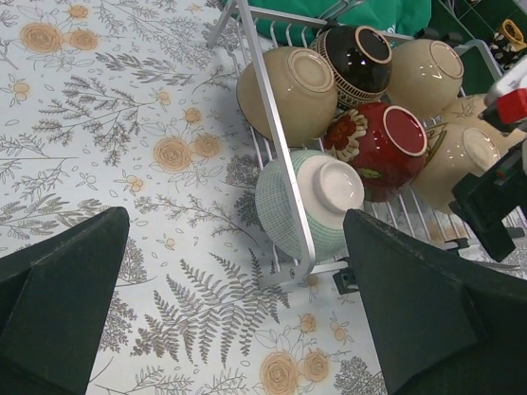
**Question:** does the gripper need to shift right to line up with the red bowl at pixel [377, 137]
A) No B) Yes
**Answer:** B

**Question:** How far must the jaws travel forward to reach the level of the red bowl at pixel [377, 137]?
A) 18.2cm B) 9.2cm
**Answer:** A

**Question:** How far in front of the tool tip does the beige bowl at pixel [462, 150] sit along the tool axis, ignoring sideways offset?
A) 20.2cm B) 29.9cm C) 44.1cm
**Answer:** A

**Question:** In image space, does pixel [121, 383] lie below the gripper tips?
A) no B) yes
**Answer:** B

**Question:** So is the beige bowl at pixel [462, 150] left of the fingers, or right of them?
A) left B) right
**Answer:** B

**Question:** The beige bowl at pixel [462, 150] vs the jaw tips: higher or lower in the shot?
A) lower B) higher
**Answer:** B

